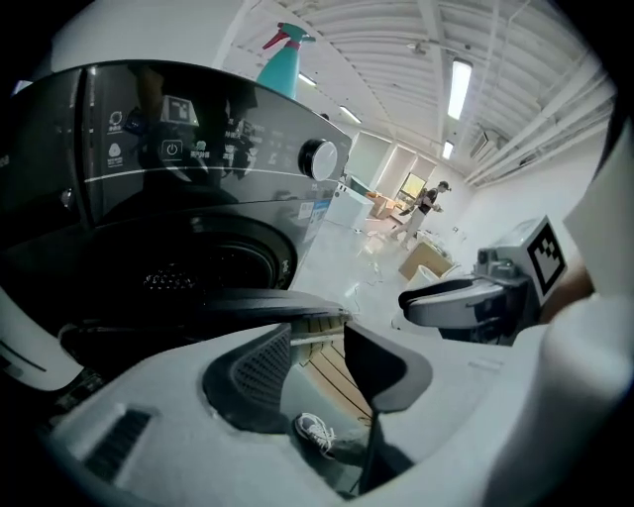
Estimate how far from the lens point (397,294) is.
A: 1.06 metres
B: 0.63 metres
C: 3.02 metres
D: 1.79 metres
D

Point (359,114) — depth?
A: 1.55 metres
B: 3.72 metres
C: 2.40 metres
B

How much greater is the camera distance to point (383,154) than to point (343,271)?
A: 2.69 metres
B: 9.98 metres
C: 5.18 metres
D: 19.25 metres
A

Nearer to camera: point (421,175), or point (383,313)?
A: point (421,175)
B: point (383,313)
B

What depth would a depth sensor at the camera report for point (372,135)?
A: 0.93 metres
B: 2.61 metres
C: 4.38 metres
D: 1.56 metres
C

